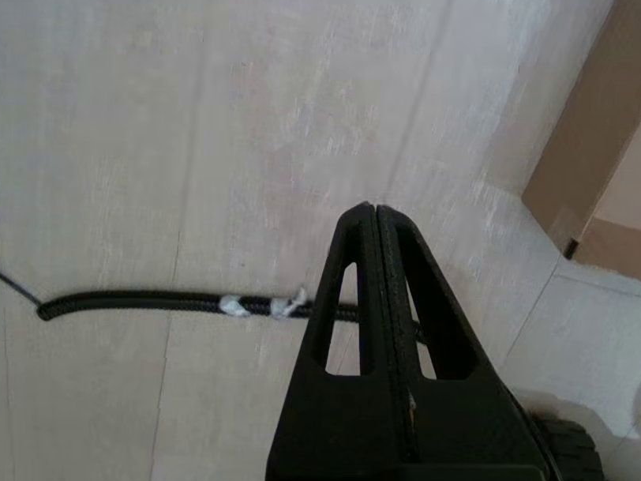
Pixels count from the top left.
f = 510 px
**Question:** What's the depth of the point at <238, 163> in this frame?
A) 52.2 cm B) 34.6 cm
**Answer:** A

**Question:** What's the depth of the point at <95, 296> in this frame?
A) 130.6 cm B) 287.1 cm C) 59.5 cm
**Answer:** C

**Question:** What's the depth of the point at <16, 445> in this frame?
A) 42.3 cm B) 74.0 cm
**Answer:** B

**Question:** What's the depth of the point at <279, 154> in this frame?
A) 26.7 cm B) 51.4 cm
**Answer:** B

**Question:** What's the depth of the point at <488, 140> in this frame?
A) 29.6 cm B) 49.3 cm C) 17.8 cm D) 82.1 cm
**Answer:** B

**Question:** What's the depth of the point at <123, 343> in this frame?
A) 63.8 cm B) 35.6 cm C) 19.9 cm D) 114.3 cm
**Answer:** A

**Question:** How far do you reckon the point at <279, 154> is from the point at <488, 140>?
A) 4.4 cm B) 20.5 cm C) 9.5 cm
**Answer:** B

